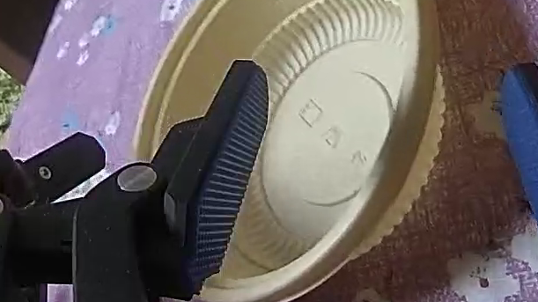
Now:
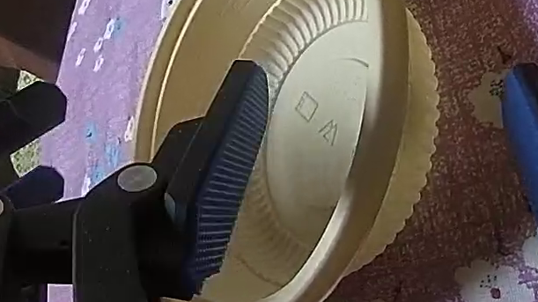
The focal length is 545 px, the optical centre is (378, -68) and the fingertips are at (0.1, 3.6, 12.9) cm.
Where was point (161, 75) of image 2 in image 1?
[169, 75]
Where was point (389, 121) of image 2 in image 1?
[413, 124]
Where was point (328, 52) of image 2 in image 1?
[337, 65]
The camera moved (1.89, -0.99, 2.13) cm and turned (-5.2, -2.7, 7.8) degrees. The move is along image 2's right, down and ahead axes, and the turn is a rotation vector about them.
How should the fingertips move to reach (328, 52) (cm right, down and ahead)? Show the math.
Same point in image 1: (337, 65)
Lens distortion: small
Corrected for the turn = (337, 65) rotated by (5.2, 2.7, -7.8) degrees = (378, 16)
Parallax in x = 378 − 328 = 50 px
Pixels from centre = 378 − 378 = 0 px
Depth = (focal length × move right − pixels from centre × move ahead) / parallax = (545 × 1.89 − 0 × 2.13) / 50 = (1030.05 − 0) / 50 = 1030.05 / 50 = 20.6 cm
Right of the camera = (x − centre x) × depth / focal length = (328 − 378) × 20.6 / 545 = -1.9 cm
Down from the camera = (y − centre y) × depth / focal length = (52 − (-68)) × 20.6 / 545 = 4.5 cm
Offset = (right, down, depth) − fingertips = (-1.9, 4.5, 20.6) − (0.1, 3.6, 12.9) = (-2.0, 0.9, 7.7) cm
Between the fingers? no
